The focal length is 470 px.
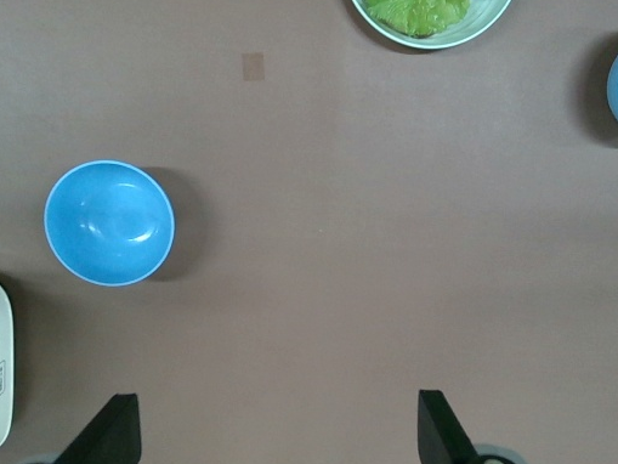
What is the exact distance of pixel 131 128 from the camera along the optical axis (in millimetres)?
526

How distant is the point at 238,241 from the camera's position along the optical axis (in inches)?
21.87

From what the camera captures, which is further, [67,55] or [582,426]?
[582,426]

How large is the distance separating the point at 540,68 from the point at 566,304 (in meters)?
0.289

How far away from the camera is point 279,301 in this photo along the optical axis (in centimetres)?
57.1

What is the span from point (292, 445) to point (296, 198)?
1.047 feet

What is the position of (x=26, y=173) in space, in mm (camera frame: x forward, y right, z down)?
(531, -322, -67)

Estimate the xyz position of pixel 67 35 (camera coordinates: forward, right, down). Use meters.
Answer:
(0.504, -0.263, -0.213)

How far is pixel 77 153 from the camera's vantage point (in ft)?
1.737

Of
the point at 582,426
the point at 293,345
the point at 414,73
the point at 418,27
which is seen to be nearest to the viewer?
the point at 418,27

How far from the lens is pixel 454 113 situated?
1.760 feet

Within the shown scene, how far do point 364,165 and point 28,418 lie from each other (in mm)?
518

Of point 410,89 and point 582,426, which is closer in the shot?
point 410,89

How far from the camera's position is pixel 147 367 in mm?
581

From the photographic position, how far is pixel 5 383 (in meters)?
0.541

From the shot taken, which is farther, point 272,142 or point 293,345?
point 293,345

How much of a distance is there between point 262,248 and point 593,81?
430 mm

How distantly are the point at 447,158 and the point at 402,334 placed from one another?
0.726ft

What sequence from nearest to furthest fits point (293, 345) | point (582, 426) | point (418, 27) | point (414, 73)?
point (418, 27) < point (414, 73) < point (293, 345) < point (582, 426)

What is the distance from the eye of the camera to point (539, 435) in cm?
62.0

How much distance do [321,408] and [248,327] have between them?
14.2 cm

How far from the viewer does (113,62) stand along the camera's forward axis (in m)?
0.512

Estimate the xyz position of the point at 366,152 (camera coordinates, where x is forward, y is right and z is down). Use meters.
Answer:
(0.541, 0.066, -0.092)
